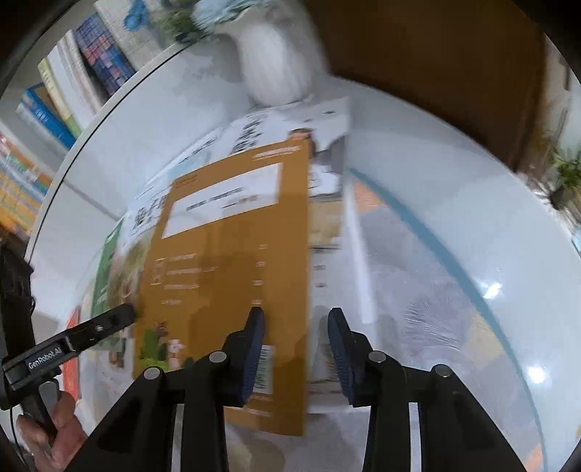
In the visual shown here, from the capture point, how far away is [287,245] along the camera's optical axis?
0.15 meters

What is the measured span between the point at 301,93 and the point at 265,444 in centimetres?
38.8

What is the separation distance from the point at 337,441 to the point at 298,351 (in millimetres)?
64

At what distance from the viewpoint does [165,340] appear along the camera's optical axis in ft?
0.50

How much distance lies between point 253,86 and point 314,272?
0.924 feet

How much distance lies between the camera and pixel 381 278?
12.2 centimetres

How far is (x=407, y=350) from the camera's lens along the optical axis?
0.328 feet

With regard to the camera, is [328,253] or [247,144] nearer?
[328,253]

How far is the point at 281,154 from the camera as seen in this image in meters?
0.19

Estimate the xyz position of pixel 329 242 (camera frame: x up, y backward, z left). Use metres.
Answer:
(0.008, -0.141, -0.023)

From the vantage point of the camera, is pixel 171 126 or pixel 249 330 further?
pixel 171 126

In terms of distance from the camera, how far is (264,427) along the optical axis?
0.341 ft

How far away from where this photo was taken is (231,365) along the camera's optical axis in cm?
7.6

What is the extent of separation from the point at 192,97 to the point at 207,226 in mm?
292

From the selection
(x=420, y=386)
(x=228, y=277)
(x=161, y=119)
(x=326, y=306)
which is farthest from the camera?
(x=161, y=119)

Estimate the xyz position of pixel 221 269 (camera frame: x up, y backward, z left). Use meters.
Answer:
(-0.010, -0.156, 0.052)

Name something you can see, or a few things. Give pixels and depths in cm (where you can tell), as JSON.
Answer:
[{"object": "bookshelf", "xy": [54, 98]}, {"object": "orange-brown book", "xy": [232, 261], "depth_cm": 15.6}, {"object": "red book", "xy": [70, 367]}]

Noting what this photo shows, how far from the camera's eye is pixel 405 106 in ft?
0.60
